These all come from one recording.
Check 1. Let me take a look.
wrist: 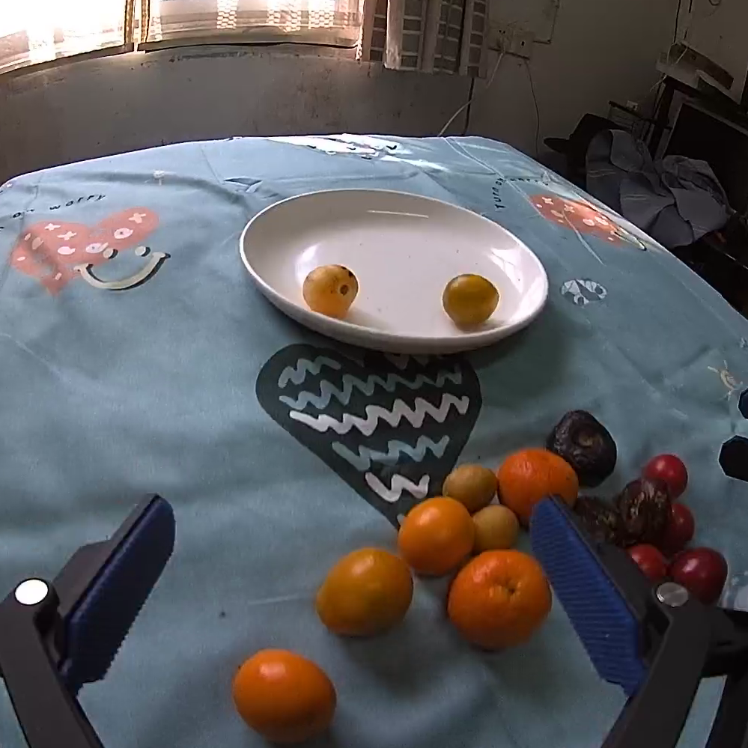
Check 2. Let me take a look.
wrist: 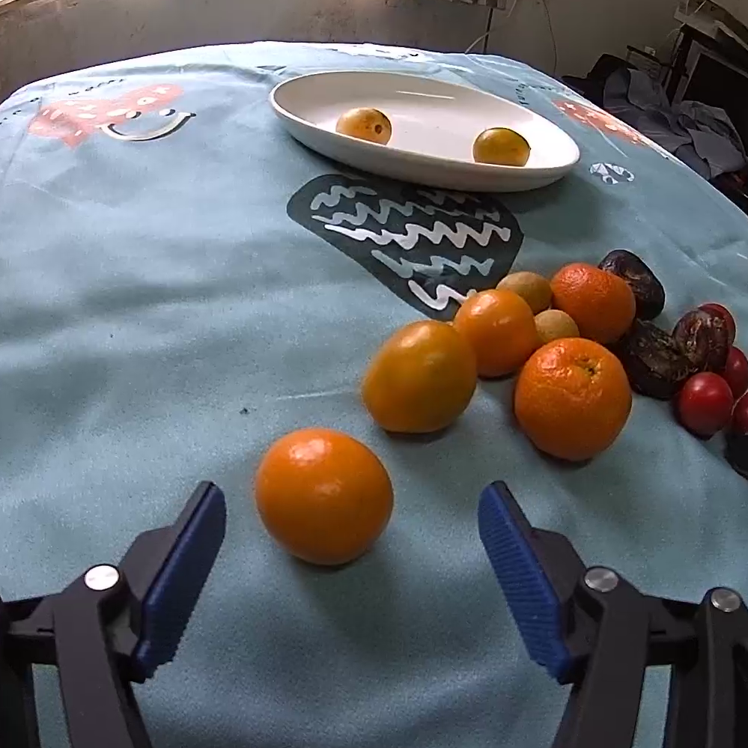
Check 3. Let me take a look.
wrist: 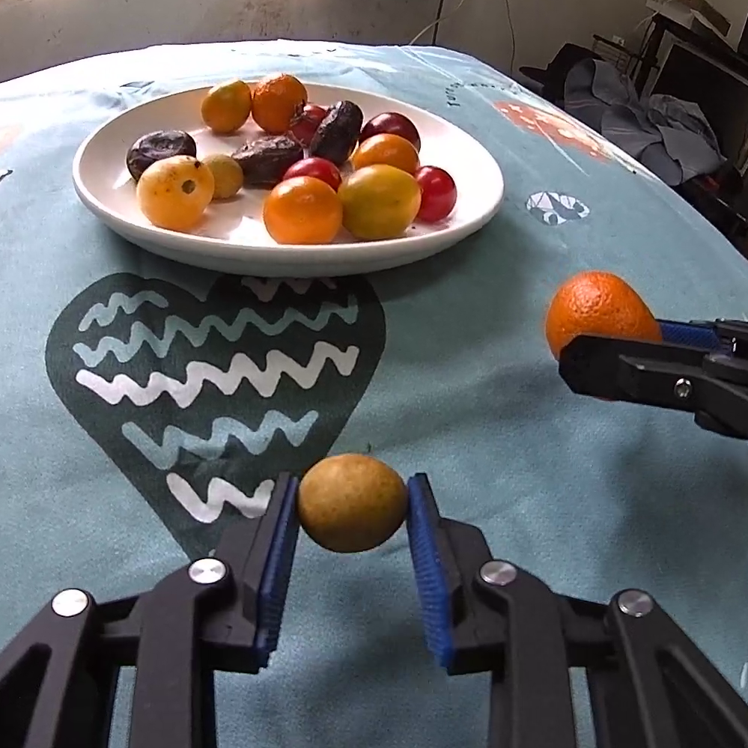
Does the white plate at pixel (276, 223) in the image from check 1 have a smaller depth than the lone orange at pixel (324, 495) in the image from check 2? No
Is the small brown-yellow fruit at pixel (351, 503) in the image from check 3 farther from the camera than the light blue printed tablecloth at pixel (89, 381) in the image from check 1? No
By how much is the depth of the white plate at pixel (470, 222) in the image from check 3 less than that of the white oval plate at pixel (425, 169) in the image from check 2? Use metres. 0.057
